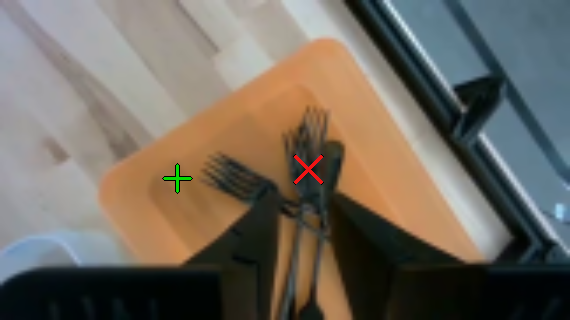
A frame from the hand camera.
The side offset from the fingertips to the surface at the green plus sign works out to 10 centimeters left.
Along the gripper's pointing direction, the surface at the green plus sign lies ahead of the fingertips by 12 centimeters.
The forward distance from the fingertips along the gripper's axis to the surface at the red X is 13 centimeters.
